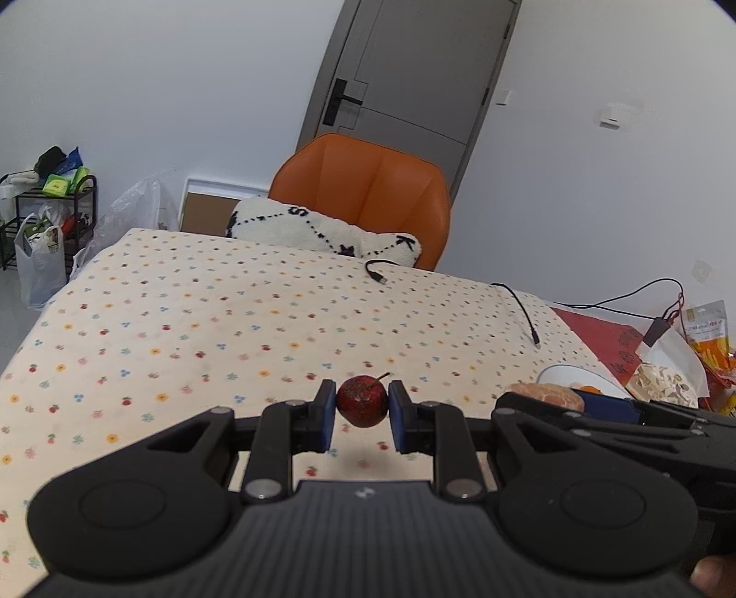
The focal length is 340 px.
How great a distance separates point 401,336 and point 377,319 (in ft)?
0.107

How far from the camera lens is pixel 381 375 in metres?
0.288

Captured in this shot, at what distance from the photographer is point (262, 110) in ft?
4.322

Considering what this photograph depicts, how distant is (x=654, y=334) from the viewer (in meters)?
0.536

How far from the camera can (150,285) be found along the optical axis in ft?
0.949

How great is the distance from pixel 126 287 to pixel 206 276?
3.55 inches

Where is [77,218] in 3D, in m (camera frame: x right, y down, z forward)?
(-1.336, -0.414, 1.131)

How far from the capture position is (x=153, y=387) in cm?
19.7

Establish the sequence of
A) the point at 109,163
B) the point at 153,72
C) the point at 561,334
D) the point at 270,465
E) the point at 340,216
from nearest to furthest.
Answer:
the point at 270,465 → the point at 561,334 → the point at 340,216 → the point at 153,72 → the point at 109,163

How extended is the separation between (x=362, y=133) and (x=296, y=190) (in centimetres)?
85.4

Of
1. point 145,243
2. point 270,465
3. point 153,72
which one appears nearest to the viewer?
point 270,465

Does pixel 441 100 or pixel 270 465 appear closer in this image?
pixel 270 465

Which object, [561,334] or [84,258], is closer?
[561,334]

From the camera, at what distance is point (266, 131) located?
4.524ft

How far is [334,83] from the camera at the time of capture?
1.316 meters

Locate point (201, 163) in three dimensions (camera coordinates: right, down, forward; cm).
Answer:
(-76.2, -67.3, 136.7)

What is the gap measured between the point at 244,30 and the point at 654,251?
5.857ft

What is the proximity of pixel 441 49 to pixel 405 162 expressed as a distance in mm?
1018

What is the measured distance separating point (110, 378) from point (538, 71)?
1.793 m

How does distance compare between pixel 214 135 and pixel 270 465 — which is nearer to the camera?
pixel 270 465

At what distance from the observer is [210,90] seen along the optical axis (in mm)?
1196

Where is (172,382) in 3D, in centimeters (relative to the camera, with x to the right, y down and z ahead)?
(-13.4, 5.3, 20.8)

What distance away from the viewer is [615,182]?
2.796ft
